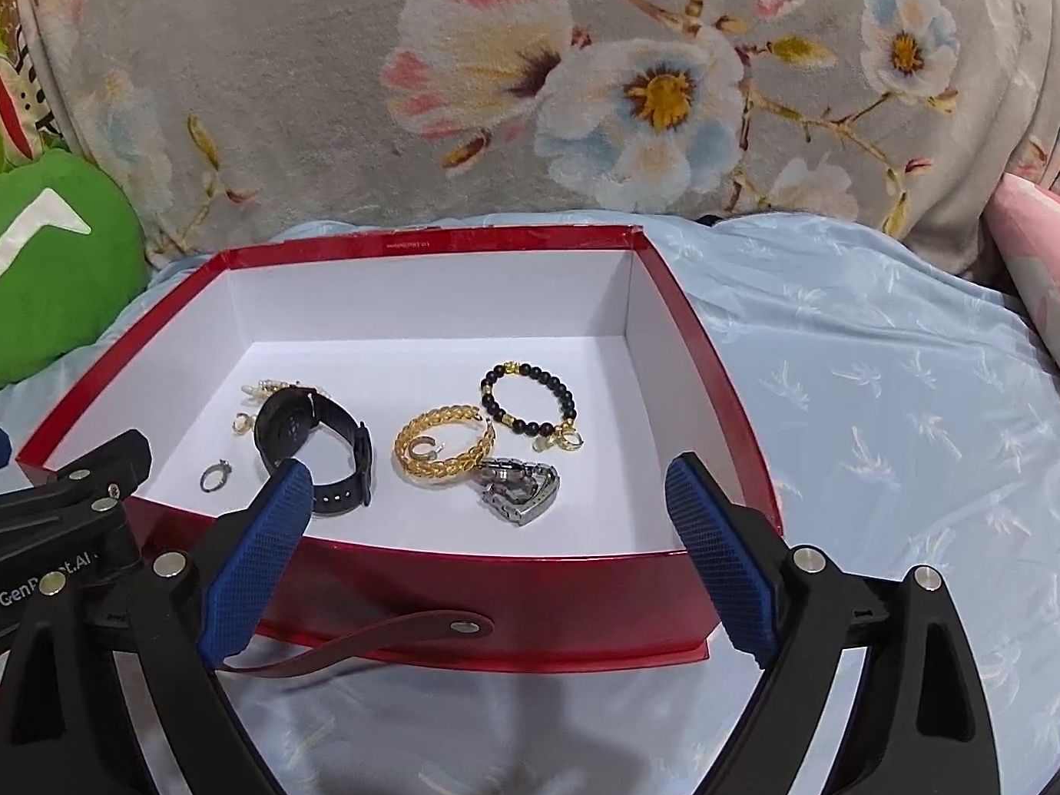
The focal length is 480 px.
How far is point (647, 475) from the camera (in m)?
0.243
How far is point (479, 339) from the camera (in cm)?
36.3
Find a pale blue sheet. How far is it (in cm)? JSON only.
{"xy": [872, 434], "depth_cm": 24.3}
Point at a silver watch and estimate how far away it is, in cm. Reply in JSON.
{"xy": [517, 490], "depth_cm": 23.2}
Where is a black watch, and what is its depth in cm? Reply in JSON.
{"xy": [316, 448], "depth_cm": 27.1}
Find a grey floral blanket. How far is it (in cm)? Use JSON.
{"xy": [488, 11], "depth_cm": 34.4}
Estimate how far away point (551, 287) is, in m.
0.337
